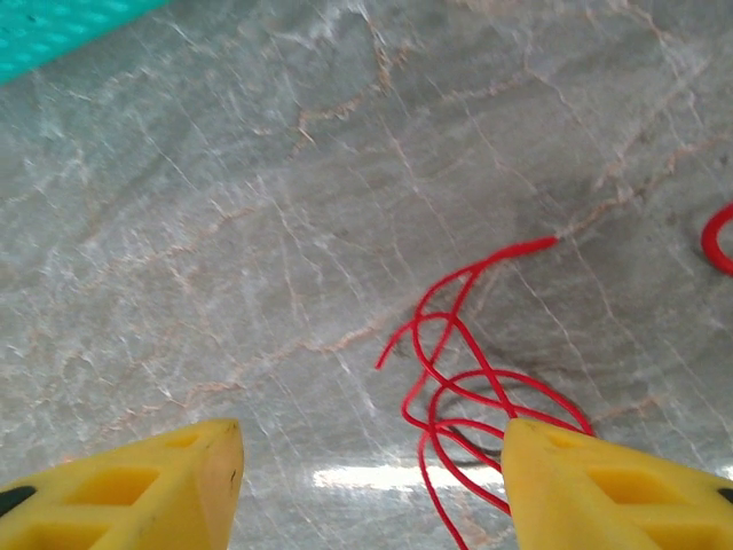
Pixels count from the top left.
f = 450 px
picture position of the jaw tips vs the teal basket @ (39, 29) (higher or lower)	lower
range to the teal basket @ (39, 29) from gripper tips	168 mm
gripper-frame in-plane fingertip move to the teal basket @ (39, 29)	left by 110 mm and up by 80 mm
